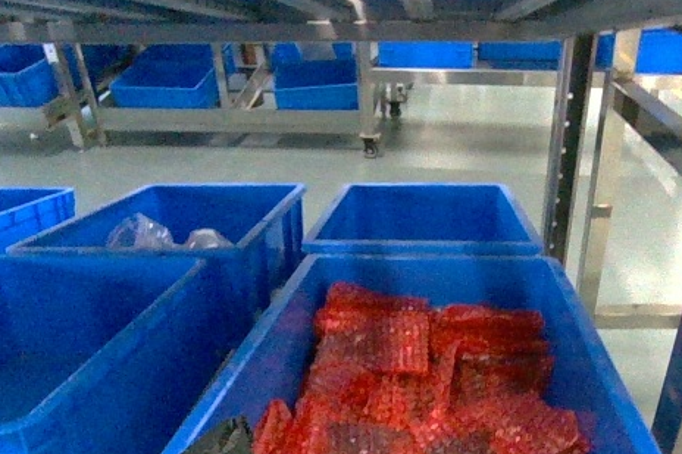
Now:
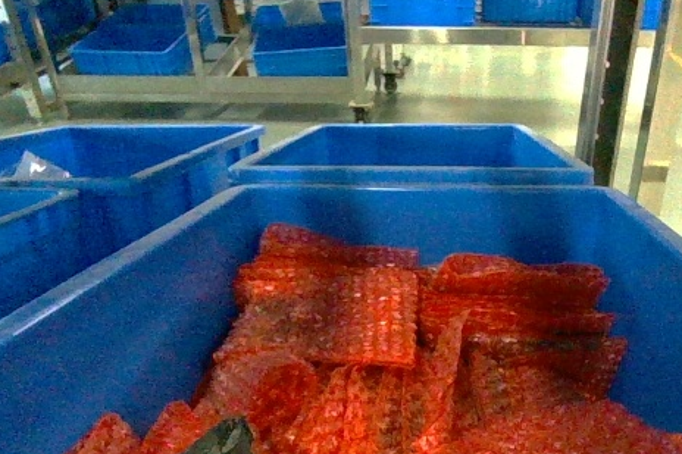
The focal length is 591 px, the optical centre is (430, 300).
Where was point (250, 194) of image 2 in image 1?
[319, 262]
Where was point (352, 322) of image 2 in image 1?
[390, 348]
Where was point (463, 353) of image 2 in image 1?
[456, 366]
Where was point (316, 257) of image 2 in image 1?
[364, 305]
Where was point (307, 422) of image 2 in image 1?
[373, 404]
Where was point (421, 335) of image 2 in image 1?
[431, 355]
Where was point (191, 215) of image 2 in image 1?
[292, 281]
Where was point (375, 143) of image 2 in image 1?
[391, 198]
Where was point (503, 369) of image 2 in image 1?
[480, 375]
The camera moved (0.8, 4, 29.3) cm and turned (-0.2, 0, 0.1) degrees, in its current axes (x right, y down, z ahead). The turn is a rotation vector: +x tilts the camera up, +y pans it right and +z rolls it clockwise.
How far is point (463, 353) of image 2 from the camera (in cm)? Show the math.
Same point in image 1: (456, 366)
Lens distortion: small
With the camera's turn undone = (456, 366) rotated by (0.2, 0, -0.1) degrees = (456, 364)
Disparity in y = 364 - 353 = 11 px
Pixels from centre = 364 - 300 = 64 px
Depth = (focal length · move down - pixels from centre · move ahead) / disparity = (591 · 4 - 64 · 29.3) / 11 = (2364 - 1875.2) / 11 = 488.8 / 11 = 44.4 cm
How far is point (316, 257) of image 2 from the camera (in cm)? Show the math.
Same point in image 1: (364, 305)
Lens distortion: small
With the camera's turn undone = (364, 305) rotated by (0.2, 0, -0.1) degrees = (364, 303)
Disparity in x = 364 - 316 = 48 px
Pixels from centre = 364 - 430 = -66 px
Depth = (focal length · move right - pixels from centre · move ahead) / disparity = (591 · 0.8 - (-66) · 29.3) / 48 = (472.8 - (-1933.8)) / 48 = 2406.6 / 48 = 50.1 cm
